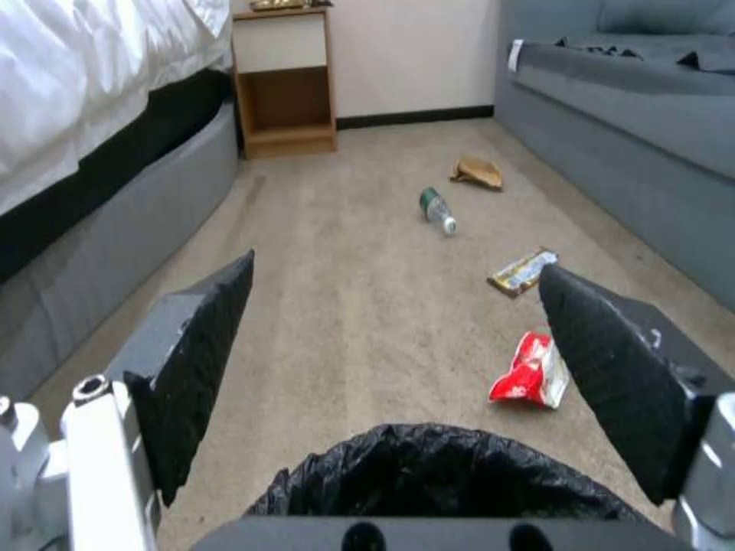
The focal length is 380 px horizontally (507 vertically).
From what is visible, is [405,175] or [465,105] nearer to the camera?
[405,175]

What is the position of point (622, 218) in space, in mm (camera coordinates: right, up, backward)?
(682, 110, -991)

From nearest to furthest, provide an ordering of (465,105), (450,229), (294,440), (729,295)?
(294,440)
(729,295)
(450,229)
(465,105)

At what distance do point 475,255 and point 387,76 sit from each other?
1174mm

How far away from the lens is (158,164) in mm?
979

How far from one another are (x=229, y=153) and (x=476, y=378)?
111.0cm

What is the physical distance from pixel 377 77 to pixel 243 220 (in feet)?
3.324

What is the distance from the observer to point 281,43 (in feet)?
4.864

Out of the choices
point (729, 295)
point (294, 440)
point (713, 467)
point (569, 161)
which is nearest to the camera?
point (713, 467)

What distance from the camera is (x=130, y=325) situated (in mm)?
794

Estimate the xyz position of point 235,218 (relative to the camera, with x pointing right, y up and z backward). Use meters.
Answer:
(-0.423, 0.132, -1.187)

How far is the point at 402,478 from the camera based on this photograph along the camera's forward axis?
208 mm

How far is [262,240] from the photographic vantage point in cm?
106.3

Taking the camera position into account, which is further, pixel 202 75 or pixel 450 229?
pixel 202 75

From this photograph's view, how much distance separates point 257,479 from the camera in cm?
52.6

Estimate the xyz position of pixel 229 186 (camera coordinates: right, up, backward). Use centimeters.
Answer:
(-50.3, 23.7, -134.9)

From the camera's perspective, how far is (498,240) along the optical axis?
3.230 ft

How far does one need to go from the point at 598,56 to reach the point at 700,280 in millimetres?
552

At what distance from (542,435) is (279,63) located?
1408 millimetres

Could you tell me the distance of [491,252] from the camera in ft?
3.085

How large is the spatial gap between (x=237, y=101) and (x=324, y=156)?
40.6 cm

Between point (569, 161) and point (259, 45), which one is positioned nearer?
point (569, 161)

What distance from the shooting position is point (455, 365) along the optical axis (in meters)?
0.664
